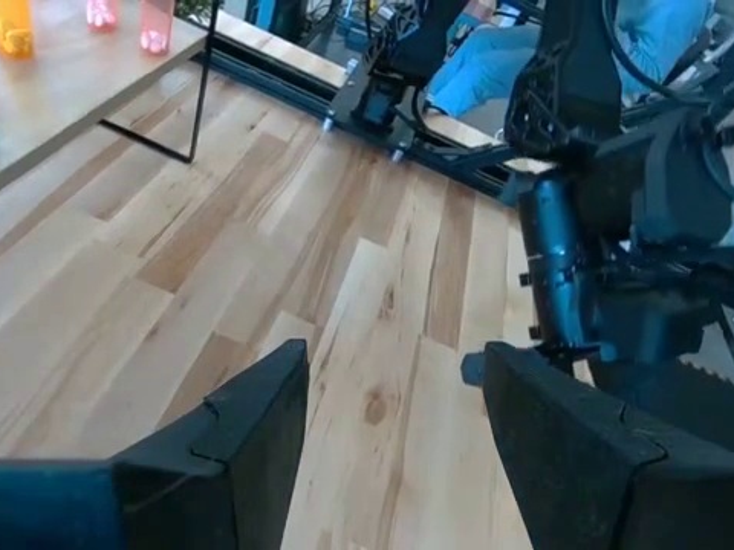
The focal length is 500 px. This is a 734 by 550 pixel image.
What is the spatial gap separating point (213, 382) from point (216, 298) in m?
0.085

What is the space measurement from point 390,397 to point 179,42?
1.183ft

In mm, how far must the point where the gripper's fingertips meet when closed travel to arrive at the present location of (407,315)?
407

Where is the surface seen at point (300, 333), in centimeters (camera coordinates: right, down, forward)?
(-6.1, 5.4, 45.2)

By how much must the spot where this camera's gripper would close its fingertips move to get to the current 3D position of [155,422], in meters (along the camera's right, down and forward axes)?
(-0.163, 0.087, 0.246)

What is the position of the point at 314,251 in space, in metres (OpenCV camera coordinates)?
(-0.057, -0.025, 0.528)

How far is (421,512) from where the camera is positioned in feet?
1.261

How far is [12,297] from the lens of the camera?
14.78 inches

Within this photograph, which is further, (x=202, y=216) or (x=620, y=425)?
(x=202, y=216)

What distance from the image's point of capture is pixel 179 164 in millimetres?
542

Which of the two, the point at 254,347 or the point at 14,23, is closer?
the point at 14,23

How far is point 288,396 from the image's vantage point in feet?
0.265

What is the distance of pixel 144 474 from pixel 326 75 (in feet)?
2.709

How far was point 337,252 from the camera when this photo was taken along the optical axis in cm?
53.9

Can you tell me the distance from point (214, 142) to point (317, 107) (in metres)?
0.178

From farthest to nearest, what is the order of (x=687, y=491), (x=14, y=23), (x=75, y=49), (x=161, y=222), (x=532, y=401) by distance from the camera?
(x=161, y=222) > (x=75, y=49) > (x=14, y=23) > (x=532, y=401) > (x=687, y=491)

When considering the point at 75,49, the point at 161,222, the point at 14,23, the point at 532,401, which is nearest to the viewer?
the point at 532,401

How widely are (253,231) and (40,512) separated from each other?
49.4cm

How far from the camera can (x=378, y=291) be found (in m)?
0.524

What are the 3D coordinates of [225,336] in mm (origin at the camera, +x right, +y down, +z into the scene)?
(-121, 53, 421)

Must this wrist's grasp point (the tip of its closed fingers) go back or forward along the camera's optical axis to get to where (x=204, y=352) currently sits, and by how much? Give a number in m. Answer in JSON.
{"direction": "forward", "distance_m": 0.295}

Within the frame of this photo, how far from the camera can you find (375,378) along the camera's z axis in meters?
0.450

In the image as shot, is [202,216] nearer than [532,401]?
No

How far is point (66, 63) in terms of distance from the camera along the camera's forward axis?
0.347 meters

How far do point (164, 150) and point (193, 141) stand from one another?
3.6 cm

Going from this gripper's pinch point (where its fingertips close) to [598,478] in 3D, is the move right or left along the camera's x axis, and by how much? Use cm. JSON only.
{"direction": "right", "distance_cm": 2.3}

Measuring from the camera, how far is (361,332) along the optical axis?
0.480 meters
